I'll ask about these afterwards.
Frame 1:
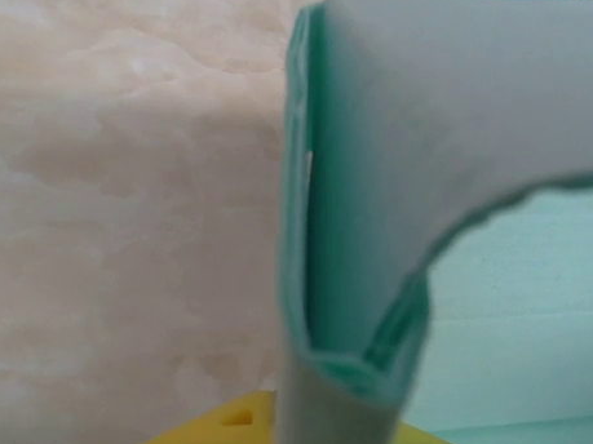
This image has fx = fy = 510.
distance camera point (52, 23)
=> 0.179 m
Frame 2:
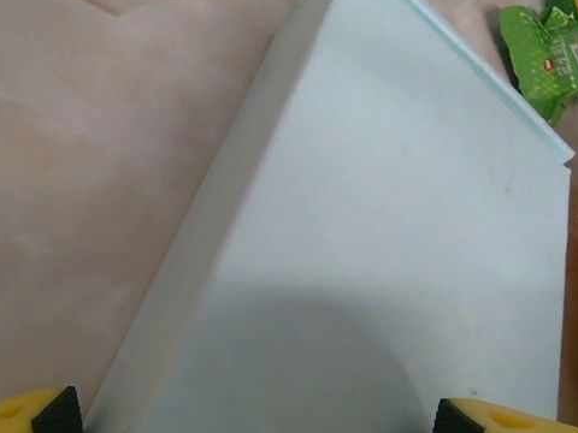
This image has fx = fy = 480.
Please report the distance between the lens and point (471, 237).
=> 0.124 m
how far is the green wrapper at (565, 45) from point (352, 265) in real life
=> 0.236 m
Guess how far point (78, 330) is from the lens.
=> 0.100 m
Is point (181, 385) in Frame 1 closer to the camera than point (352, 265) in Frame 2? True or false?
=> false
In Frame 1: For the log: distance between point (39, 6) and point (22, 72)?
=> 0.034 m
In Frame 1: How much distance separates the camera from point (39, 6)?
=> 0.182 m
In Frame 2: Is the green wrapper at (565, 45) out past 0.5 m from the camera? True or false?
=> false
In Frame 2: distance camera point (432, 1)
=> 0.233 m
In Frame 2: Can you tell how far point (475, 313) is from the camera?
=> 0.117 m
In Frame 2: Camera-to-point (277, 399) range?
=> 0.078 m
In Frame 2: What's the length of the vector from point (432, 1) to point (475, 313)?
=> 0.172 m
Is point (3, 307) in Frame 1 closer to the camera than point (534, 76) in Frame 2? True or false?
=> true
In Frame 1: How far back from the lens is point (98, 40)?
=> 0.181 m
